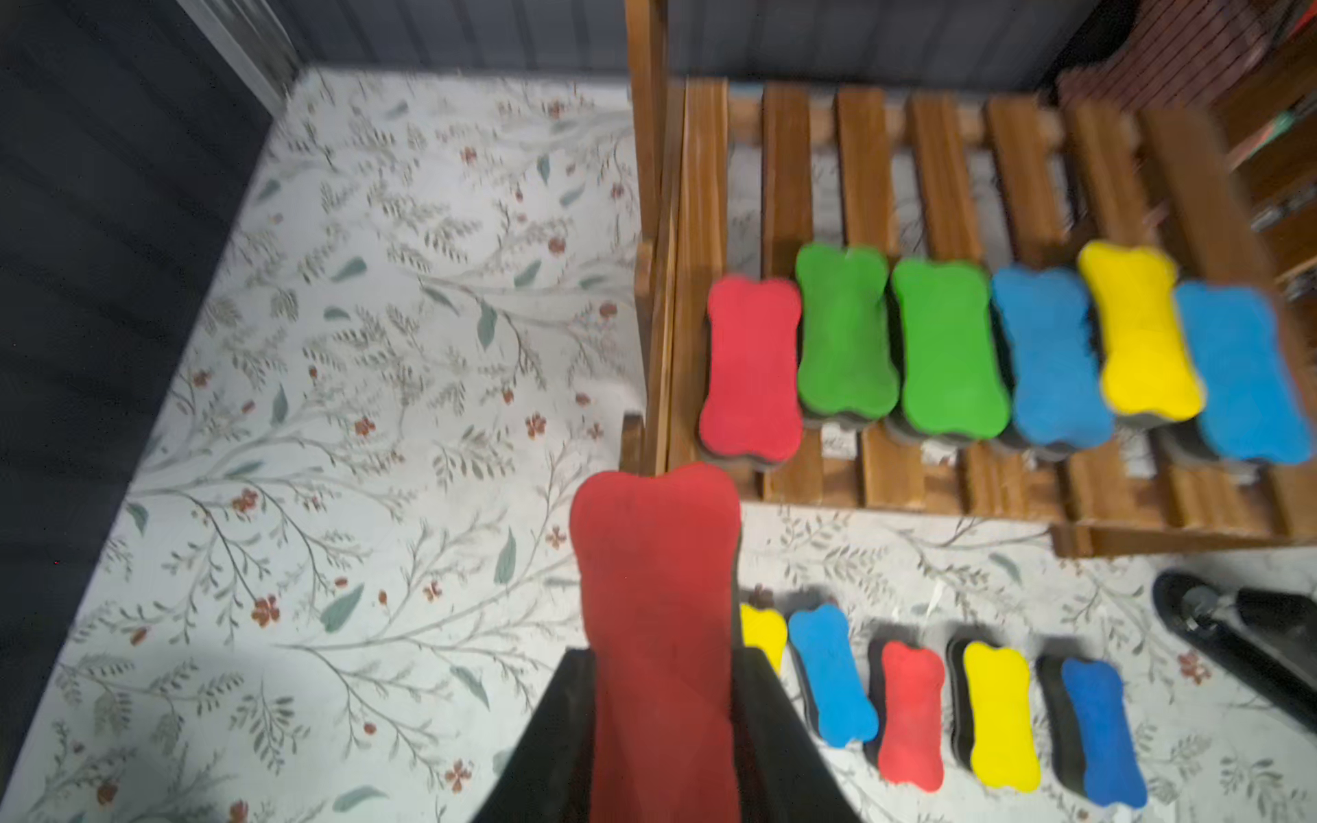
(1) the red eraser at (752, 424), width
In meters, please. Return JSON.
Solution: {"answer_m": 0.033}
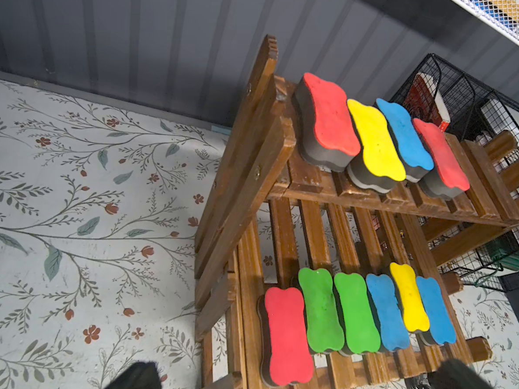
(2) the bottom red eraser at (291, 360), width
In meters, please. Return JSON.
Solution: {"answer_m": 0.030}
